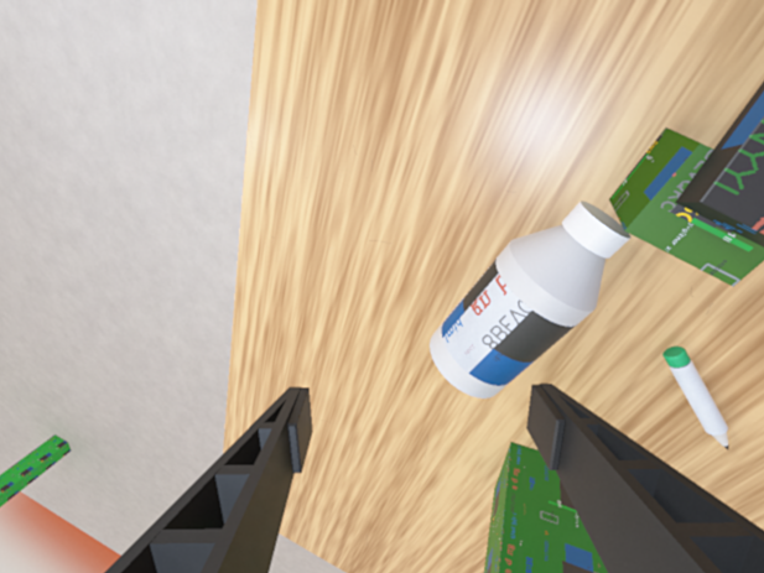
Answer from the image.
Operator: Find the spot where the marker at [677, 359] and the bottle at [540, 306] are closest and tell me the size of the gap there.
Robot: 0.067 m
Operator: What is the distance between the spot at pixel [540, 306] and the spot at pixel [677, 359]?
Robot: 0.109 m
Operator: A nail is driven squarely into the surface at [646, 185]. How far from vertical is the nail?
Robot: 90°
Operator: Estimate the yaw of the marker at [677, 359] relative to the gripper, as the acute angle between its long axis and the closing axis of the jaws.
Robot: 53°
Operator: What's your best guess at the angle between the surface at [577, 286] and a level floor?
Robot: 38°
